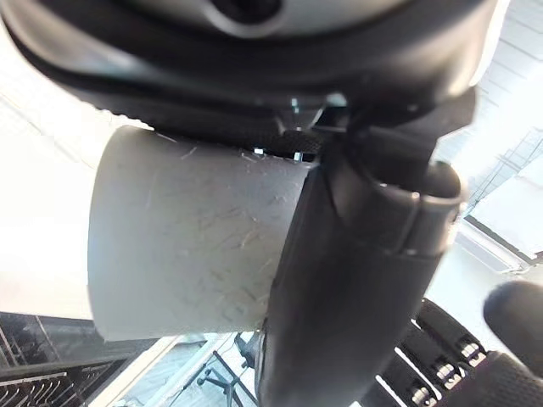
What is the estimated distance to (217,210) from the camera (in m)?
0.082

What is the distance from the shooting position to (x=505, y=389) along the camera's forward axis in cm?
13.4

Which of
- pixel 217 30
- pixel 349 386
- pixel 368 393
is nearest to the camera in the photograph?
pixel 217 30

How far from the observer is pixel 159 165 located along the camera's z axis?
8.0cm

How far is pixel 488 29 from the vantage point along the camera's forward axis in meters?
0.042

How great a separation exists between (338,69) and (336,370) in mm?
72

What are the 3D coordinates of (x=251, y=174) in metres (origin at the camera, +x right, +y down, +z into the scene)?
(-0.011, -0.013, 0.087)

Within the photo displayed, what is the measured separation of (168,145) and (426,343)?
0.183 metres

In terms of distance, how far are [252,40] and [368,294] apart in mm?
58

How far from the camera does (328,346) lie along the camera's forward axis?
0.066 meters

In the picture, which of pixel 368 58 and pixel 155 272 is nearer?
pixel 368 58

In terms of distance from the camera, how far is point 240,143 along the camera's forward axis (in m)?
0.084

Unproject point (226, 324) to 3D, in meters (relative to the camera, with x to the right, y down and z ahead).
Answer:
(-0.019, 0.037, 0.085)

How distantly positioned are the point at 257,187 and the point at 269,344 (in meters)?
0.048

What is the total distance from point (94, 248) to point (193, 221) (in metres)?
0.027

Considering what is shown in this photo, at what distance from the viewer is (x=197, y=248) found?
8.0 cm

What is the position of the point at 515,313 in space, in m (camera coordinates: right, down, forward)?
(0.069, 0.030, 0.077)

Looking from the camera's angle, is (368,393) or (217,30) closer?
(217,30)

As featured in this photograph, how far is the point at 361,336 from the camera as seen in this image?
0.212 ft

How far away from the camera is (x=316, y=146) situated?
73 millimetres

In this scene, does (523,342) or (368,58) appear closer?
(368,58)

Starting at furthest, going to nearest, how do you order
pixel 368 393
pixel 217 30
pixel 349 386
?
pixel 368 393 → pixel 349 386 → pixel 217 30
